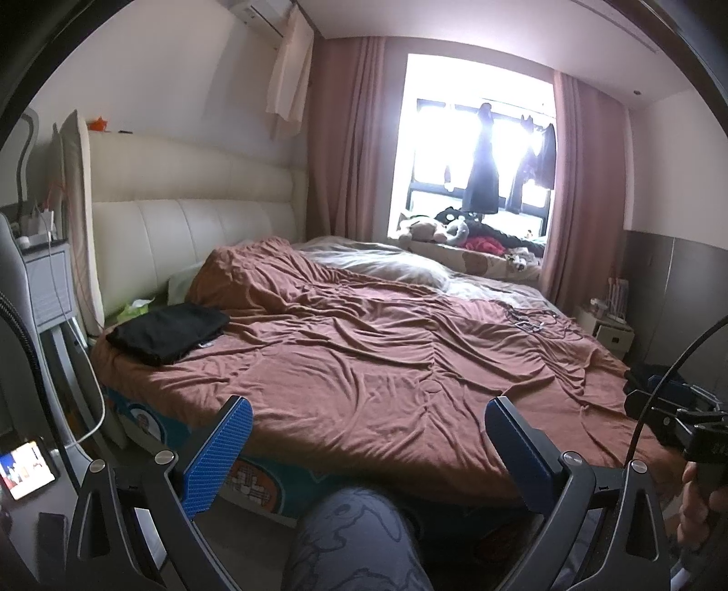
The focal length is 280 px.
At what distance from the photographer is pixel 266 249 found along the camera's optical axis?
1.132m

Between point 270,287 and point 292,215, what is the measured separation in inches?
43.89

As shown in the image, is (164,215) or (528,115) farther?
(528,115)

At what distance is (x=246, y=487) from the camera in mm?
445

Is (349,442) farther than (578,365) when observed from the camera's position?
No

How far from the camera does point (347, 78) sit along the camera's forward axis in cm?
154.2

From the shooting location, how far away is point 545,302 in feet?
4.526

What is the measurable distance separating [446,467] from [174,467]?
401 mm

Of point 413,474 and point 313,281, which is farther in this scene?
point 313,281

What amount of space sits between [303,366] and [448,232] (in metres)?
1.795

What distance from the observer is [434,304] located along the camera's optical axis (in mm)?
1118

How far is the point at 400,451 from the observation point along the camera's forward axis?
396mm

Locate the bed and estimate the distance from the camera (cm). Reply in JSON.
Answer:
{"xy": [364, 363], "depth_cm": 65.3}

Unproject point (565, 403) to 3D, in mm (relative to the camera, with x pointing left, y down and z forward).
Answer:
(-493, 217, 535)

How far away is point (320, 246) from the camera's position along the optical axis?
1530mm

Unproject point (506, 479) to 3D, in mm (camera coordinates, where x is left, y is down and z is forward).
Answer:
(-221, 256, 342)

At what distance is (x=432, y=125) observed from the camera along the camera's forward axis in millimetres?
2131

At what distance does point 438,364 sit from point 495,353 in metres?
0.234
